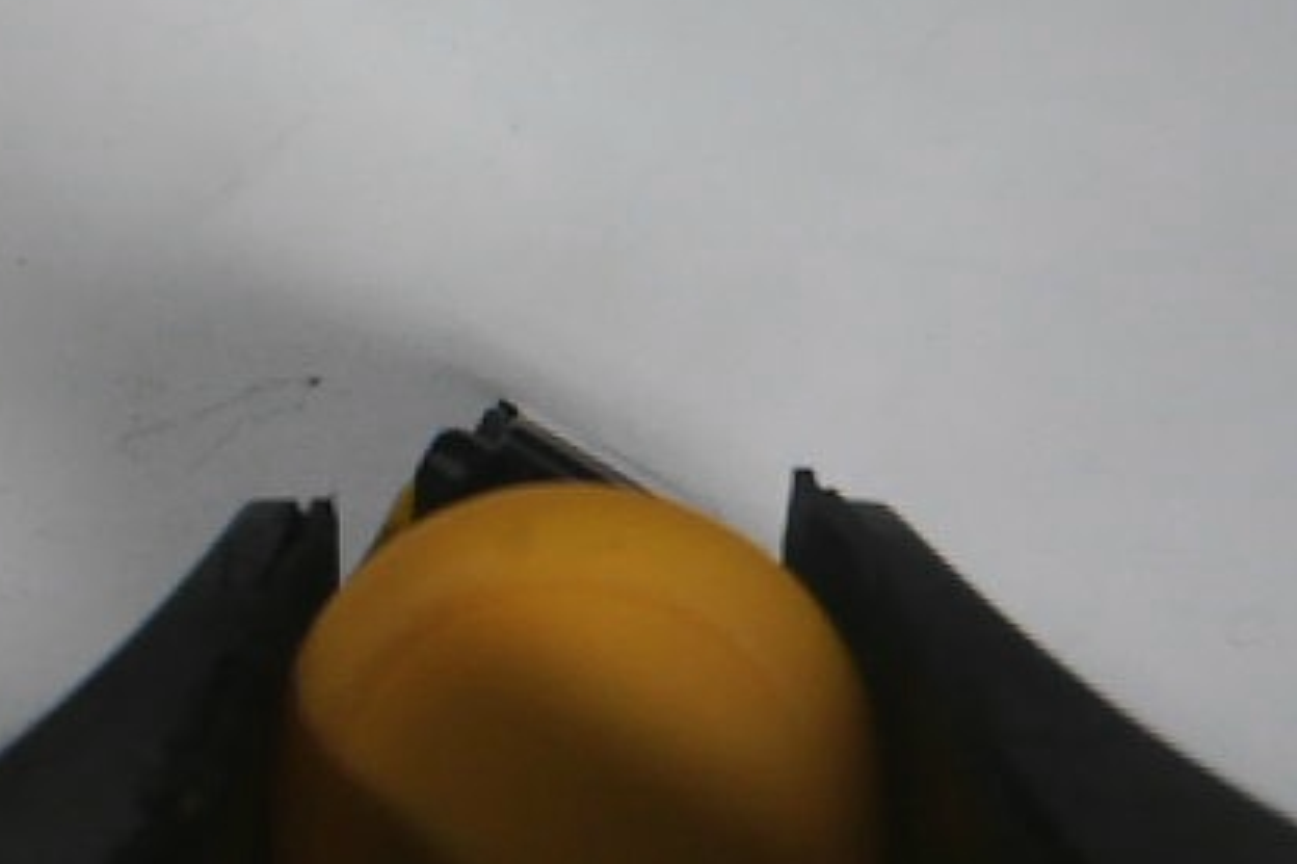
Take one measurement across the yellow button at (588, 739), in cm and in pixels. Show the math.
Actual size: about 3.8 cm
Endpoints: (285, 739), (871, 739)
Apparent size = 871 - 285 = 586 px
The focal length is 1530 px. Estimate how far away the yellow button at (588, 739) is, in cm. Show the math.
Depth = focal length * actual size / apparent size = 1530 * 3.8 / 586 = 9.9 cm
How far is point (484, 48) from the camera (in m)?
0.195
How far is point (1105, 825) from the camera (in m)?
0.076
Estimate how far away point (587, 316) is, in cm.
19.8
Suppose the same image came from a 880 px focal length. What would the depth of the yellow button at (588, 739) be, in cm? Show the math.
Depth = focal length * actual size / apparent size = 880 * 3.8 / 586 = 5.7 cm
